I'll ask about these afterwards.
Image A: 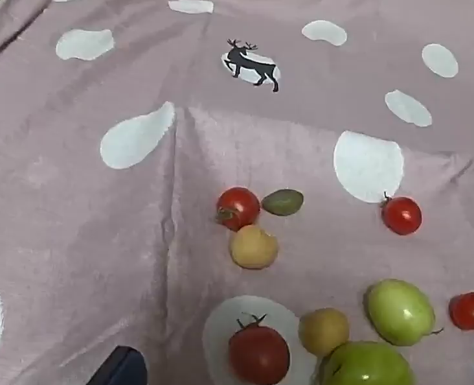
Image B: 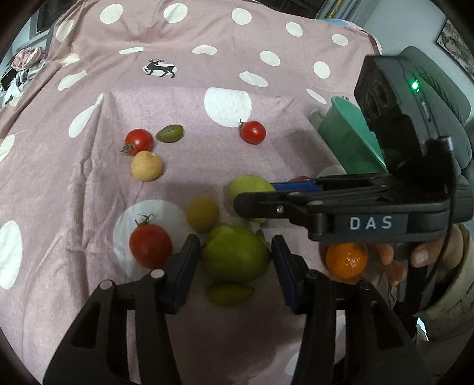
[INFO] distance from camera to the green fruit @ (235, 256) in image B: 0.103 m.
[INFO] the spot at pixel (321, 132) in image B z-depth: 0.243 m.
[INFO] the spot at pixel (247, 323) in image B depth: 0.109 m.
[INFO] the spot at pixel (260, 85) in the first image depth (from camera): 0.403 m.
